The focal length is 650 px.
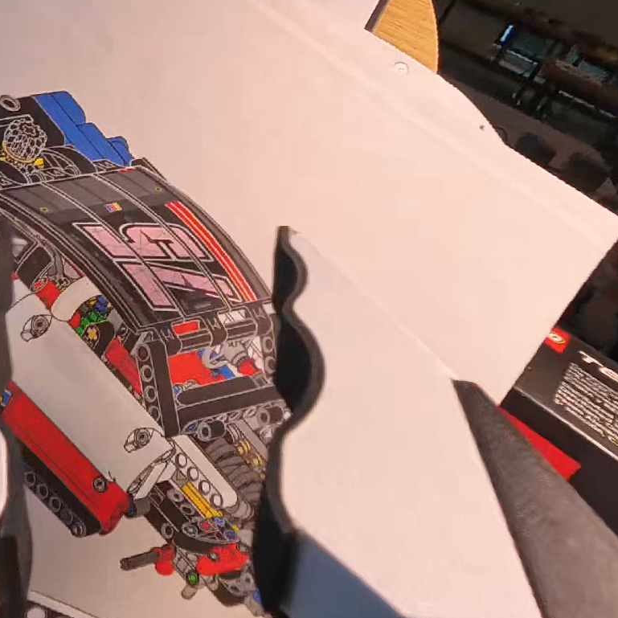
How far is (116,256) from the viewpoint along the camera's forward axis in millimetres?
159

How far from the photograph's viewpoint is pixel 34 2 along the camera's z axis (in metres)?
0.150

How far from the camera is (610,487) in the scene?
212 millimetres

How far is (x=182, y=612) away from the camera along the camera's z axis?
0.575ft

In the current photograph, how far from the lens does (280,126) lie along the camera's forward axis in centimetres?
16.2

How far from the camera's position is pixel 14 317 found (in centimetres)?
15.4
